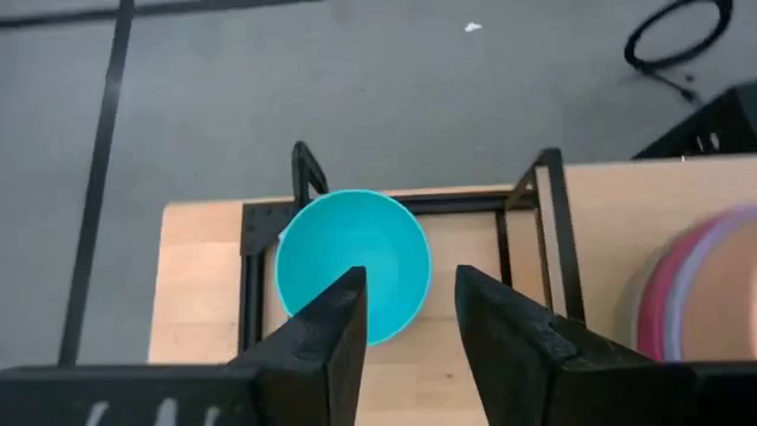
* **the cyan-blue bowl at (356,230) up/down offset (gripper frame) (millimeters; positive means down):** 101
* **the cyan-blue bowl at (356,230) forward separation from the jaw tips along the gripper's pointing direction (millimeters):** 290
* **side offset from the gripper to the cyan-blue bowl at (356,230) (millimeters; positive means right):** -39
